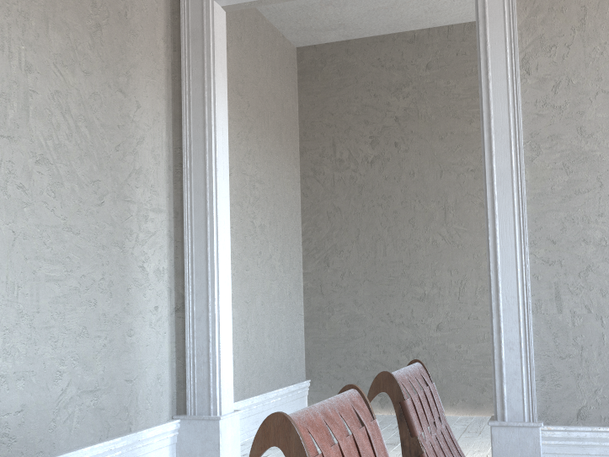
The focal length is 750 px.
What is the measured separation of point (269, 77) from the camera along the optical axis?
617cm

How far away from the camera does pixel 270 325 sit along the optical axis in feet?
19.2

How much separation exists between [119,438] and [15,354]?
0.83 meters

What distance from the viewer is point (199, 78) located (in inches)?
176

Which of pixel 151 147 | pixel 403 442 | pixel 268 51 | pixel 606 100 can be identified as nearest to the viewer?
pixel 403 442

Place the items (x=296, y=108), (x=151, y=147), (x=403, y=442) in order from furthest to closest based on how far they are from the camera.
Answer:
1. (x=296, y=108)
2. (x=151, y=147)
3. (x=403, y=442)

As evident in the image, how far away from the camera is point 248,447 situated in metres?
4.92

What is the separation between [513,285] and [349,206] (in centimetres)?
291

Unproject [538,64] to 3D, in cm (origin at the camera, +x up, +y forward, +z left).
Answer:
(84, 388, -121)

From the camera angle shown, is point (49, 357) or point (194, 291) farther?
point (194, 291)

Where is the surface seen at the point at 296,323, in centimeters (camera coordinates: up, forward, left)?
(-82, 642, 7)

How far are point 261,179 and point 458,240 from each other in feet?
5.71

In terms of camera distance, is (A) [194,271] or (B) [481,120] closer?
(B) [481,120]

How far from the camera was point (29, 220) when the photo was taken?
323 cm

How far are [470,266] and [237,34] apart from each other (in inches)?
104

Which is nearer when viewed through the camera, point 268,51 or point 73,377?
point 73,377

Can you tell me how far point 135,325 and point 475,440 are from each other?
244cm

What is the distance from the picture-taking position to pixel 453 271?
6233 millimetres

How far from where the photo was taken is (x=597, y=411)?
11.9ft

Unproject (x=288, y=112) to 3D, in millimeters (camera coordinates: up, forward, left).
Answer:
(1013, 6577, 141)

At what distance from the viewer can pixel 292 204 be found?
6531 millimetres

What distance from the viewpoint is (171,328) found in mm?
4349

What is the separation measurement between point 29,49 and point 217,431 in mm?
2245
